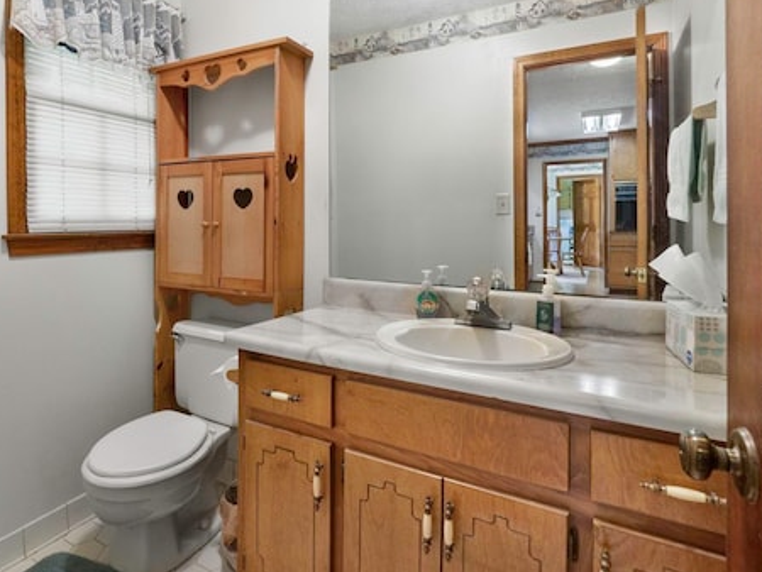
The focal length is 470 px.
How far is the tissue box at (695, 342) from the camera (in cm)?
101.9
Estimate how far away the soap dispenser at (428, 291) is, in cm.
155.8
